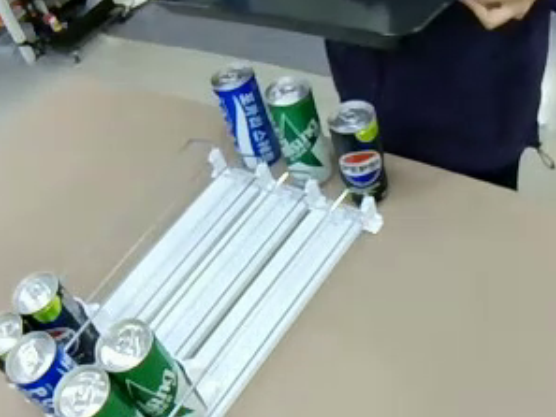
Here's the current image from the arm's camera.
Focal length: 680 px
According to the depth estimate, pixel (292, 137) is 0.759 metres from the camera.
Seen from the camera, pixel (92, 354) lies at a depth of 0.694 metres.
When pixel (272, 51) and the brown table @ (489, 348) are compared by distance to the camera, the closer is the brown table @ (489, 348).
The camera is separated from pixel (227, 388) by 0.647 metres.
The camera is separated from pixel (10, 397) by 0.721 metres.
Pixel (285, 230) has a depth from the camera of 0.771 metres.
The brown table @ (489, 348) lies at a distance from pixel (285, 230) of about 0.271 metres.
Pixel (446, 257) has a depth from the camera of 0.693 metres.
